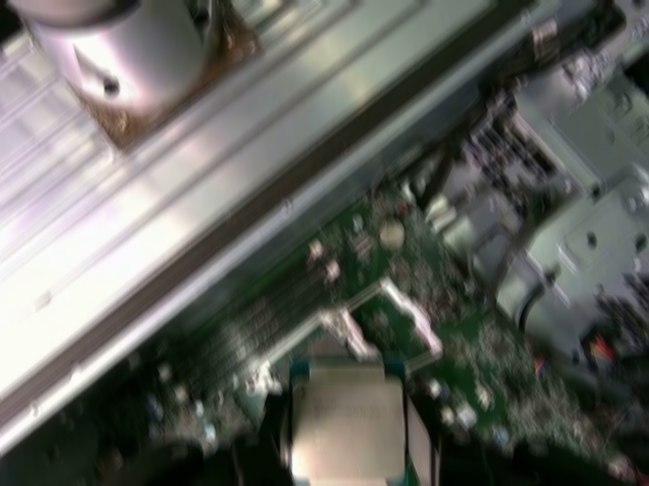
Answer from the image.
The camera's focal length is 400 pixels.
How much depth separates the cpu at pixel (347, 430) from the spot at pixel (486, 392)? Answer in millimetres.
163
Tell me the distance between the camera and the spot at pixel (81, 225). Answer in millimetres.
353
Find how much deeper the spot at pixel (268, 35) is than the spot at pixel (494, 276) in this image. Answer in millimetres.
93
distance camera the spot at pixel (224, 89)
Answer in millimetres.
360
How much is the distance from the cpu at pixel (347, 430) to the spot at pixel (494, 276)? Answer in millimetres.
169
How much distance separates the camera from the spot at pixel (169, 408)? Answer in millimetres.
314
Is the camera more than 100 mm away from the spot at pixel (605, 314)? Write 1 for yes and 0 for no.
1
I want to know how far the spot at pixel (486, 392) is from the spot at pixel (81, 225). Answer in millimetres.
369
